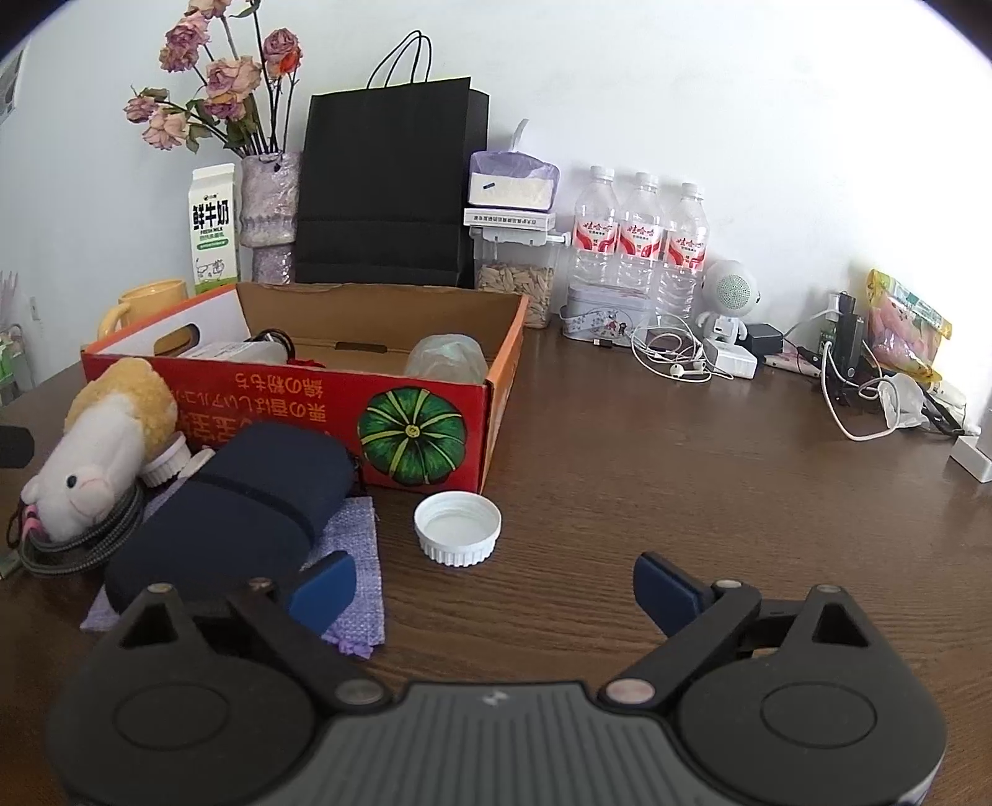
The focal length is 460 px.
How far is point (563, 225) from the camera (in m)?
0.606
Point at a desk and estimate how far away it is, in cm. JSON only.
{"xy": [620, 447], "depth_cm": 32.8}
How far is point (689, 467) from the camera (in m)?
0.311
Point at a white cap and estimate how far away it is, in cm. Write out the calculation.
Location: (457, 527)
Edge pixels: (415, 529), (501, 529)
Span in pixels = 501 - 415 = 86 px
Real span ≈ 4.1 cm
Depth = focal length * real span / span in pixels = 460 * 4.1 / 86 = 21.9 cm
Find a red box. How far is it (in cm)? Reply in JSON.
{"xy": [434, 422], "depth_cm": 23.2}
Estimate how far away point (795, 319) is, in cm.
59.2
